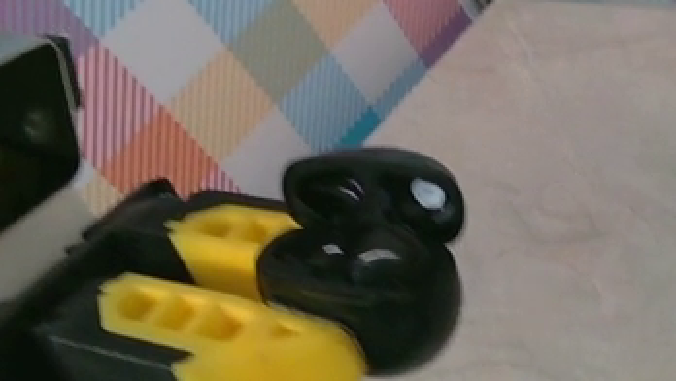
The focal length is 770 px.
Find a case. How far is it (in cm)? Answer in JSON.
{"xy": [370, 288], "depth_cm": 16.5}
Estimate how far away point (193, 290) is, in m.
0.182
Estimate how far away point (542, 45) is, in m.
0.764
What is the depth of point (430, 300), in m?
0.163
